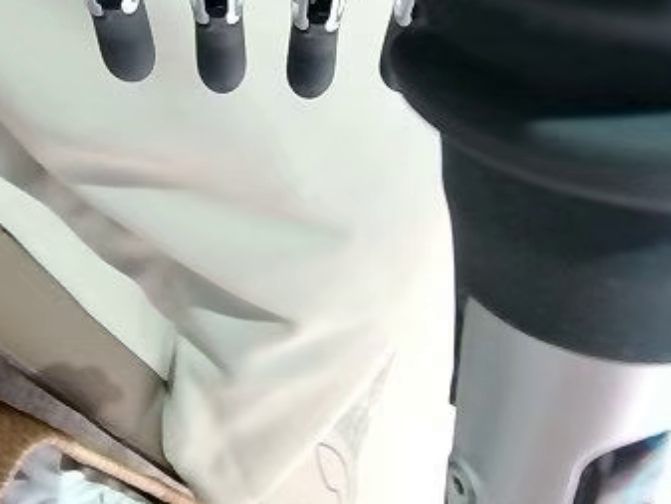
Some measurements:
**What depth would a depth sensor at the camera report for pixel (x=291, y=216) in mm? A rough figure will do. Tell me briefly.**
It's roughly 382mm from the lens.

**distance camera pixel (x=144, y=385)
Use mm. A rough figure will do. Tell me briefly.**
512mm, roughly.

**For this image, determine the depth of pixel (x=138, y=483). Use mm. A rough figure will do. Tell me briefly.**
About 503mm from the camera.

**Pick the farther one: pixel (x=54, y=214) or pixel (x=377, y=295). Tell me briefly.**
My answer is pixel (x=377, y=295).

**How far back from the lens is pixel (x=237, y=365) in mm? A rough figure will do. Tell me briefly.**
Close to 482mm.

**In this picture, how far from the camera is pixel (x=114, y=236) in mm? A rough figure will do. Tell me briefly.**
Approximately 404mm.

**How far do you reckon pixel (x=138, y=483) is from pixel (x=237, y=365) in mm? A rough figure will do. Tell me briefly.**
My estimate is 132mm.

